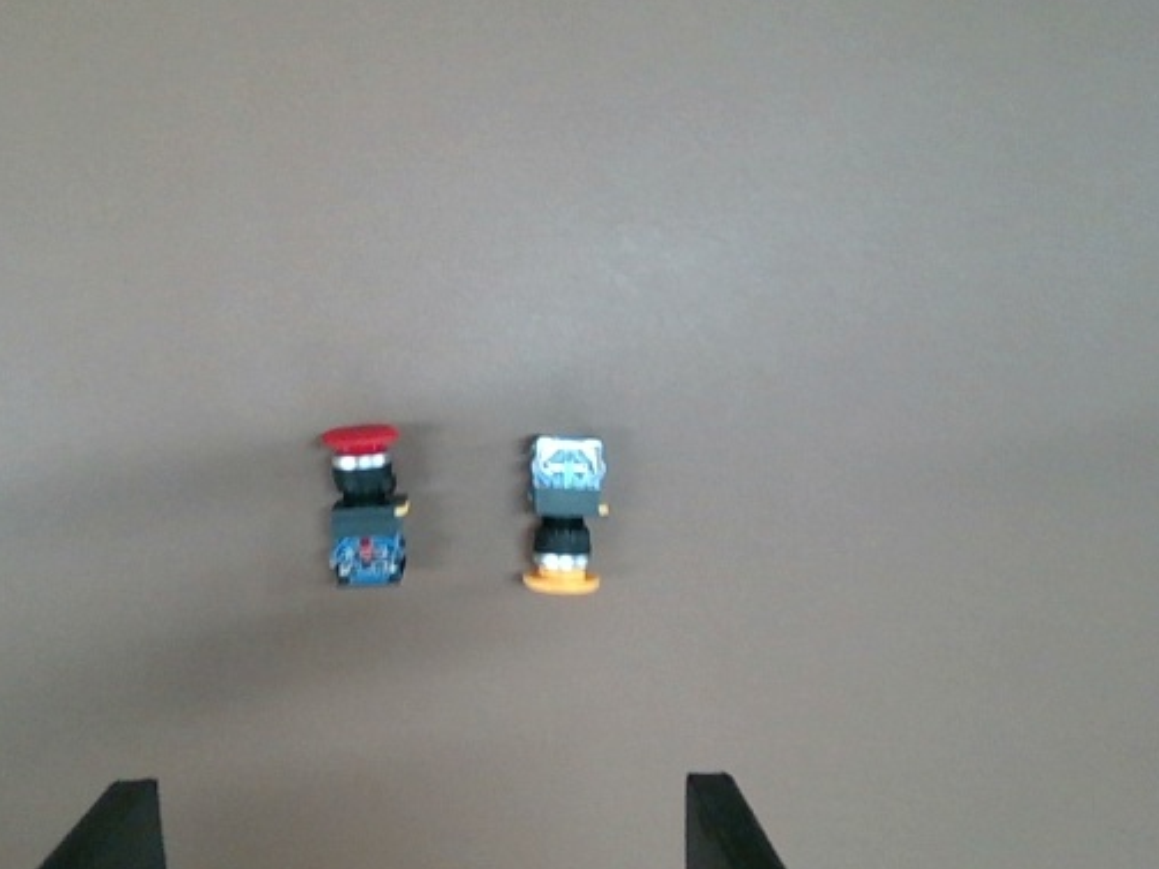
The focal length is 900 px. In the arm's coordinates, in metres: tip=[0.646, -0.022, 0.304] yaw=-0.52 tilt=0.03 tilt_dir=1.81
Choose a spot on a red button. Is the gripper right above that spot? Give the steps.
Red button: at (358, 515)
Spot straight below the gripper: (466, 524)
Error right in the picture ≈ -0.052 m
Error up in the picture ≈ 0.009 m
Picture right, in the arm's axes = (cos(yaw), sin(yaw)) = (cos(-0.52), sin(-0.52)) = (0.868, -0.497)
Picture up, in the arm's axes = (-sin(yaw), cos(yaw)) = (0.497, 0.868)
Move = error right × picture right + error up × picture up = -0.052 × (0.868, -0.497) + 0.009 × (0.497, 0.868) = (-0.041, 0.034) m
New position = tip + move = (0.646, -0.022) + (-0.041, 0.034) = (0.605, 0.012) m
Length of the move = √((-0.041)² + 0.034²) = 0.053 m
Lined up (within 0.02 m)? 0.053 ≥ 0.02, so no
